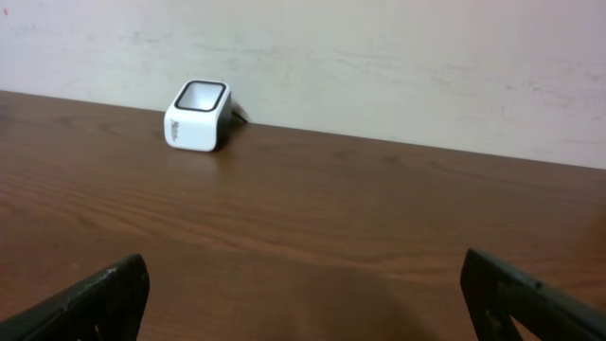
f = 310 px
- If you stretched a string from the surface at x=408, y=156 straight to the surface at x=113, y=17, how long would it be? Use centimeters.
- ~58.2 cm.
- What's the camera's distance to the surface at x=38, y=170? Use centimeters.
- ~41.5 cm.
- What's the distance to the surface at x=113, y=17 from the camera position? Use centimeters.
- ~54.7 cm.
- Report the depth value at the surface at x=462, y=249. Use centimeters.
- ~34.8 cm.
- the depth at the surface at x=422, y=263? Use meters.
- ~0.325 m.
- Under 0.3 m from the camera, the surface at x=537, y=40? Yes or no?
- No.
